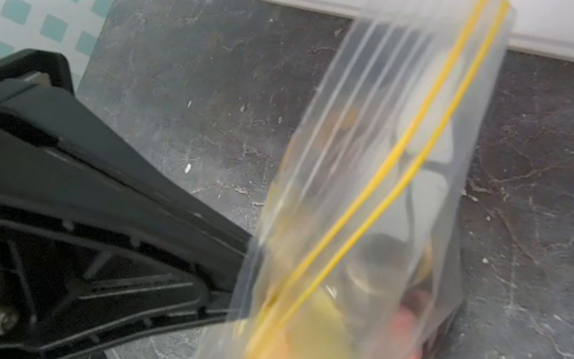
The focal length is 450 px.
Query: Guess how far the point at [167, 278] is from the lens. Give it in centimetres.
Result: 12.6
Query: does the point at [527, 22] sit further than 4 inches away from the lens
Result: Yes
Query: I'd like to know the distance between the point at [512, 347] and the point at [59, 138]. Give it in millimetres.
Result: 175
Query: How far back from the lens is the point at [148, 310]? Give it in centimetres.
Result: 12.7
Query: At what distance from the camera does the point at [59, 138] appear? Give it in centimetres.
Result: 11.5
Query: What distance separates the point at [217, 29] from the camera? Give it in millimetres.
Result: 406
